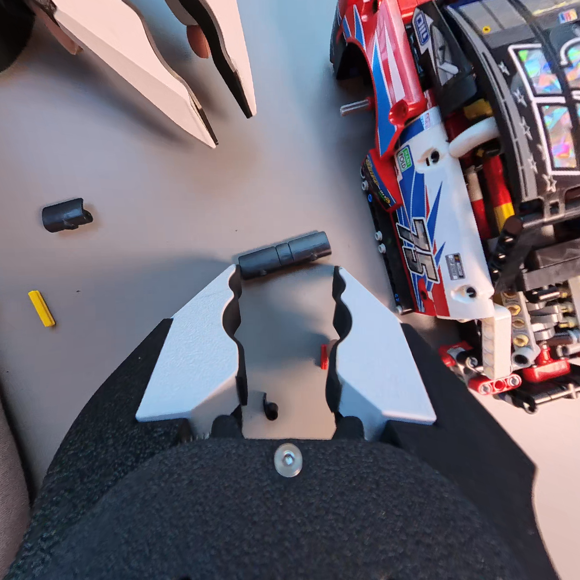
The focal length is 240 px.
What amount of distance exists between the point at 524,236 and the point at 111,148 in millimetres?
218

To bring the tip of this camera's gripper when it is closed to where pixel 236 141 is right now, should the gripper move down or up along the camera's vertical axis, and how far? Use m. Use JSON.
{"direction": "up", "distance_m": 0.079}

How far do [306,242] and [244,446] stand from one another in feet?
0.375

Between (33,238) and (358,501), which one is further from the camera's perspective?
(33,238)

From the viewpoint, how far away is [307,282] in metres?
0.155

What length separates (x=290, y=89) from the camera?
15.3 centimetres

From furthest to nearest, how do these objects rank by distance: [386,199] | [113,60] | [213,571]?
[386,199], [113,60], [213,571]

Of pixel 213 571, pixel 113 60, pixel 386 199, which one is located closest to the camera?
pixel 213 571

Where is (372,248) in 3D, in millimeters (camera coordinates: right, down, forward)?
(53, -27, 156)

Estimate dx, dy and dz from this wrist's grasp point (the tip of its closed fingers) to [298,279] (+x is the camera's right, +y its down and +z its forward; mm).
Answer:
(5, 8, 2)

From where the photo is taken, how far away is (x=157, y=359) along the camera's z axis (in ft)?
0.250

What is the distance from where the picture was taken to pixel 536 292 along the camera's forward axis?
108mm

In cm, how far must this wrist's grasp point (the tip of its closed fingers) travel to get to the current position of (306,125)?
9.0

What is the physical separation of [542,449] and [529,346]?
96 mm

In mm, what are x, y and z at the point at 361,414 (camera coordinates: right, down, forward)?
(20, 35, 68)

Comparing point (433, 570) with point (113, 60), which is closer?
point (433, 570)

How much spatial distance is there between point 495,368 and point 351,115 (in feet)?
0.542

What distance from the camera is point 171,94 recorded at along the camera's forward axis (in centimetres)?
10.7

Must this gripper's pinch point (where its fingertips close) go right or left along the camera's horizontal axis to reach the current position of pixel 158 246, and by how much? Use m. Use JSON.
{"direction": "left", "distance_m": 0.083}

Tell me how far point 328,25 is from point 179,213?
0.492 ft

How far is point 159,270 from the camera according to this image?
6.04 inches

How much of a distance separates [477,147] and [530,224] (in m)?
0.058

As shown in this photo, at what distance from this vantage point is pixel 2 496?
141 mm

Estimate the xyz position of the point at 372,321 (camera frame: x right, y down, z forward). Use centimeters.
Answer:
(3.1, 1.2, 9.2)

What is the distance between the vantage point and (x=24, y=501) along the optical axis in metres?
0.149

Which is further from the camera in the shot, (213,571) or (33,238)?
(33,238)

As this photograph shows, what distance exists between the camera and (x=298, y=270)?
155 mm
